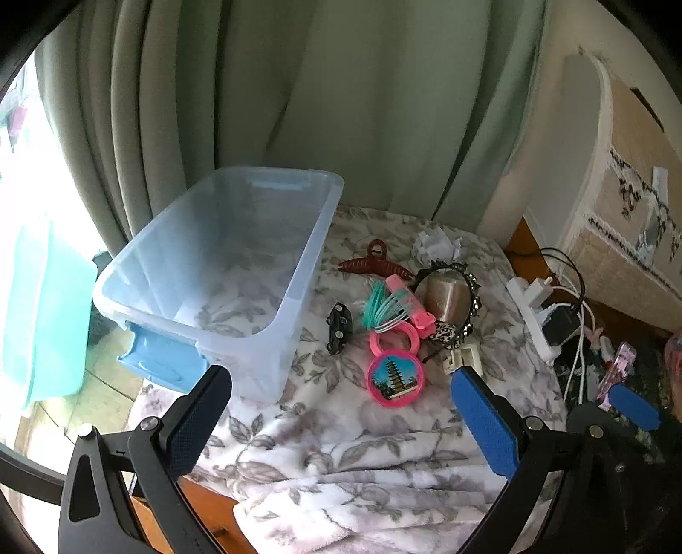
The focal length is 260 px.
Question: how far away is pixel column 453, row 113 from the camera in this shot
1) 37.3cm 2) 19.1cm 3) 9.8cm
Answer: 1)

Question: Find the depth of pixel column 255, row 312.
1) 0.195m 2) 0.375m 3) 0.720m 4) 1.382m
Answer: 2)

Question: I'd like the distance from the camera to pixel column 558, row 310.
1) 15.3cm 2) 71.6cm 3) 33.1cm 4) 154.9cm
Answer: 3)

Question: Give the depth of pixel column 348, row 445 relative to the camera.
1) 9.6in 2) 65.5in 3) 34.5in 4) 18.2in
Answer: 1)

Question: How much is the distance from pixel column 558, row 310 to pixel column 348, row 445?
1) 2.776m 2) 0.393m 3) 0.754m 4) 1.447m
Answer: 2)

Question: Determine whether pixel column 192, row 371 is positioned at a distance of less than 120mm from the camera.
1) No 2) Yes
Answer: 1)

